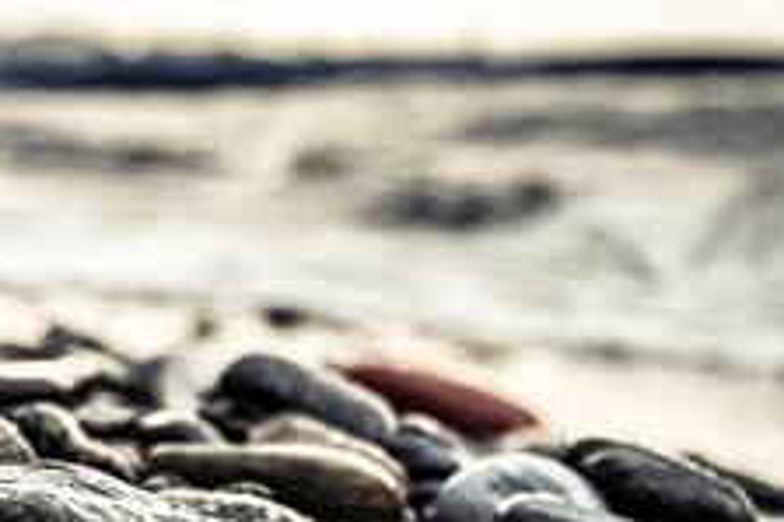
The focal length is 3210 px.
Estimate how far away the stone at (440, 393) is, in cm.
88.4
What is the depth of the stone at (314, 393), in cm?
81.4
